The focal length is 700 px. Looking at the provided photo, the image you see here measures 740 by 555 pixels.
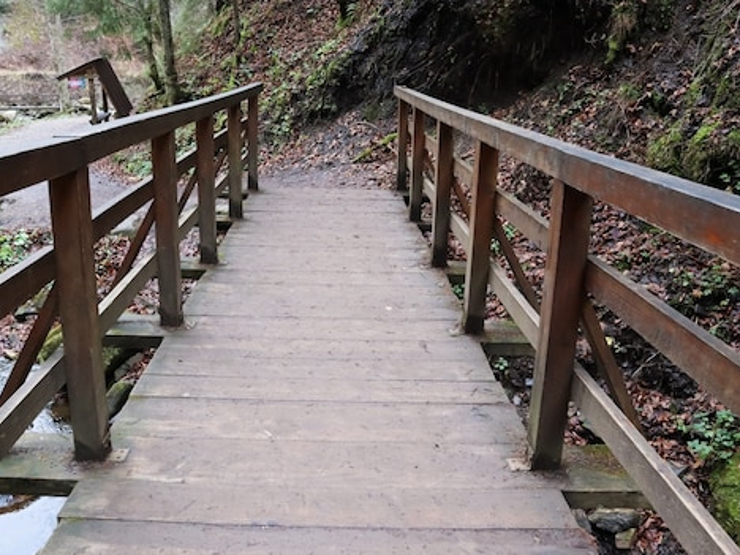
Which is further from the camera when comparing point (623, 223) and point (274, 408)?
point (623, 223)

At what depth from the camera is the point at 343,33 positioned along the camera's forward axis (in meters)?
12.4

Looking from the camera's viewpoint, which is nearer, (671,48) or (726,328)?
(726,328)

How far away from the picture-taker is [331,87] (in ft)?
37.8

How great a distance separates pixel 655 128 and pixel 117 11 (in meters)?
13.0

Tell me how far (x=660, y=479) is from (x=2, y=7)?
41569 mm

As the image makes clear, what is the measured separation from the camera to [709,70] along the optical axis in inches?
249

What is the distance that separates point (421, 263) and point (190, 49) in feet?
46.0

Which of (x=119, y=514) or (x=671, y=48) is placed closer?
(x=119, y=514)

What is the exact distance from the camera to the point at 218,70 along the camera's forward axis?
14802 millimetres

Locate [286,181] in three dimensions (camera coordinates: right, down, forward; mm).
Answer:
(-1177, -1364, 9871)

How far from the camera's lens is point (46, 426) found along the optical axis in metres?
5.83

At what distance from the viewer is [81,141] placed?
2277mm

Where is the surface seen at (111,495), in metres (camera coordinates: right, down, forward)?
(-0.88, 0.75, 2.35)

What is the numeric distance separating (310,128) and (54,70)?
110 ft

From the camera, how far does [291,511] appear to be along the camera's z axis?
92.0 inches

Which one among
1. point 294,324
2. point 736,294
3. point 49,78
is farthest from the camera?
point 49,78

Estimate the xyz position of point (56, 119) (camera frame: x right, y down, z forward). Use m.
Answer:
(-13.20, -6.65, 28.83)

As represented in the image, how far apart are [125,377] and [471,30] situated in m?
7.45

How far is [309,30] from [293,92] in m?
2.55

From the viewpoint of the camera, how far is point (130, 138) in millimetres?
2826

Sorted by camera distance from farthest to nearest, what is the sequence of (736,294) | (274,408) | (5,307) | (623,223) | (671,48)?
(671,48)
(623,223)
(736,294)
(274,408)
(5,307)

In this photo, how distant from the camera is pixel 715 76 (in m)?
6.19
